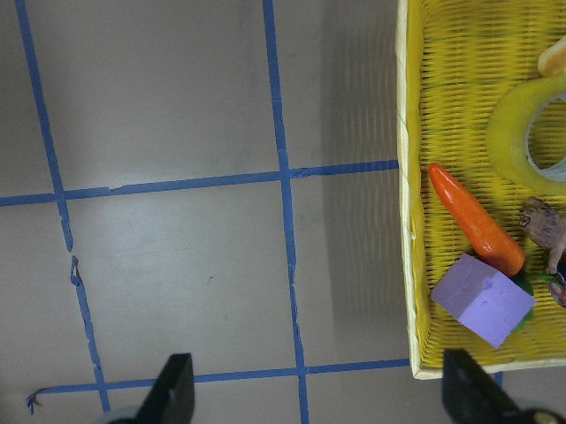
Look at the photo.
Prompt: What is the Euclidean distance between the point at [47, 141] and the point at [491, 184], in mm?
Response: 466 mm

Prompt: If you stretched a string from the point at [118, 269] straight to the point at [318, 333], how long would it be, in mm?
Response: 240 mm

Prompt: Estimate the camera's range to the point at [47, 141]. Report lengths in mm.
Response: 428 mm

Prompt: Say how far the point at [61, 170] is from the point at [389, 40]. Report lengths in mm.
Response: 363 mm

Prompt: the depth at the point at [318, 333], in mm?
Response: 477 mm

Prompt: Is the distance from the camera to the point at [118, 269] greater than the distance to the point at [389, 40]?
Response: yes

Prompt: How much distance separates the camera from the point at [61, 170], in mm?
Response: 436 mm

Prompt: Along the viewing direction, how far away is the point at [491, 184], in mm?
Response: 428 mm

